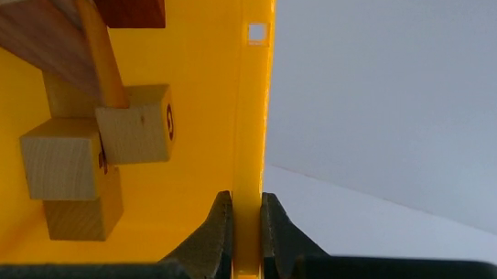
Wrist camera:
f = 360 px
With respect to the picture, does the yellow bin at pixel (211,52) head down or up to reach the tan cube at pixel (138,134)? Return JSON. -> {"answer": "down"}
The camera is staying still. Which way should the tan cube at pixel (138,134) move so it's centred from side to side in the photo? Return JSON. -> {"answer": "right"}
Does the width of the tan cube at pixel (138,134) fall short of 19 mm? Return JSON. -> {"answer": false}
